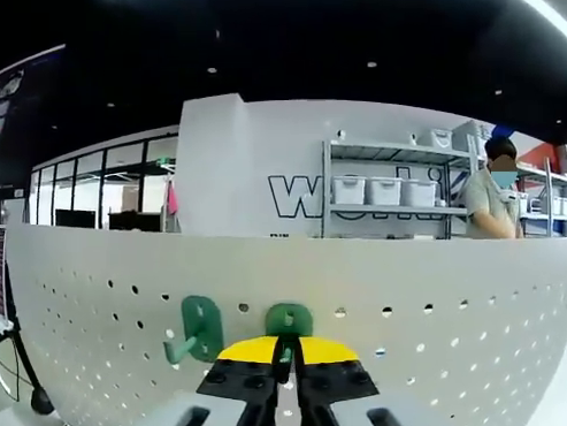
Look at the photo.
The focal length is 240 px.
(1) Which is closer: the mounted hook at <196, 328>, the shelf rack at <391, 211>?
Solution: the mounted hook
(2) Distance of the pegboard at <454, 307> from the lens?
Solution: roughly 107 mm
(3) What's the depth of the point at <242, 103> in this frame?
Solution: roughly 2677 mm
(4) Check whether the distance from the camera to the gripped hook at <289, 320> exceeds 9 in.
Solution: no
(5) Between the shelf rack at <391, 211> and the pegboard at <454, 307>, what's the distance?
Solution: roughly 2044 mm
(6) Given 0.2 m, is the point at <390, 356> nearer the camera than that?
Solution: yes
